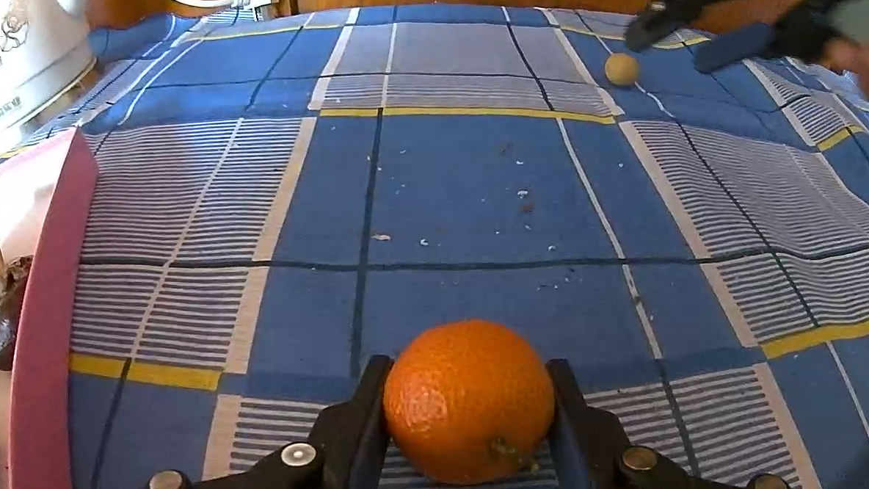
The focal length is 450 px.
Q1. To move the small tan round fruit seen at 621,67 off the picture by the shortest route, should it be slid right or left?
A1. right

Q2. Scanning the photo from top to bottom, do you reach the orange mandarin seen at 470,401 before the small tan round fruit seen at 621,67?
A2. no

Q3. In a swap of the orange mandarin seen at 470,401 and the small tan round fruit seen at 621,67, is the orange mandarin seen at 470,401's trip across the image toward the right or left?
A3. right

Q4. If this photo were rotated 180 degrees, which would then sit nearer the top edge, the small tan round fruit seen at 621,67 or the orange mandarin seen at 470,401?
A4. the orange mandarin

